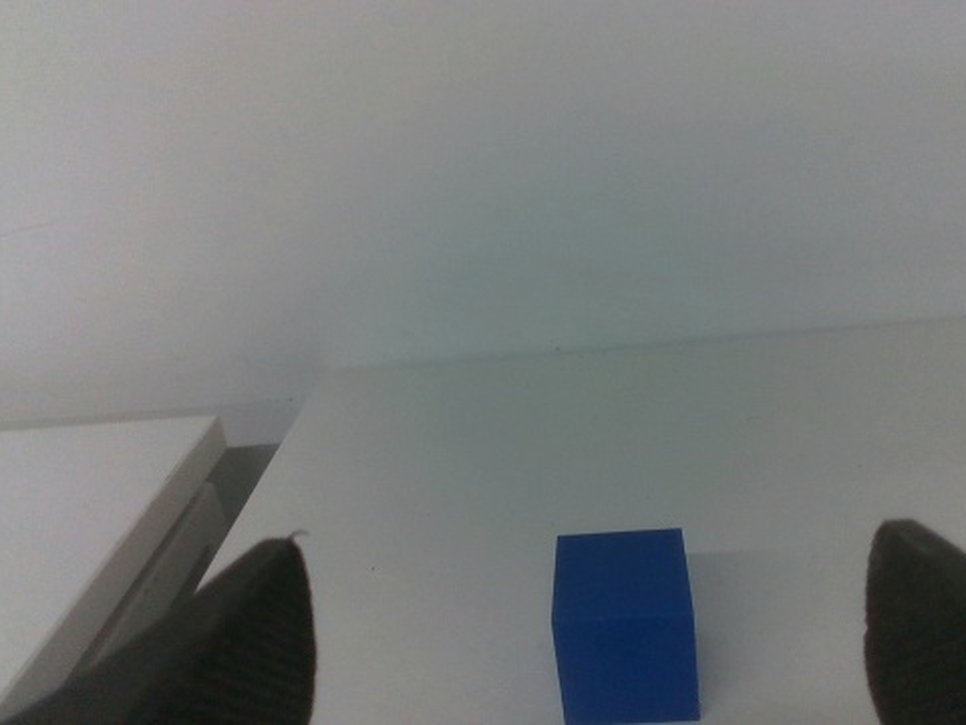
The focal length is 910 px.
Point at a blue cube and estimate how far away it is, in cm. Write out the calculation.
Position in the image: (622, 619)
Edge pixels: (552, 633), (692, 623)
Size in pixels = √((692 − 552)² + (633 − 623)²) = 140 px
Real size ≈ 4.8 cm
Distance = focal length × real size / size in pixels = 910 × 4.8 / 140 = 31.2 cm
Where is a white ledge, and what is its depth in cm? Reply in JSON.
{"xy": [97, 526], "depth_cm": 49.1}
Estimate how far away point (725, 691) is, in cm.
34.7
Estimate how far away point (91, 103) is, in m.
0.565
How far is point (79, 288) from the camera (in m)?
0.621
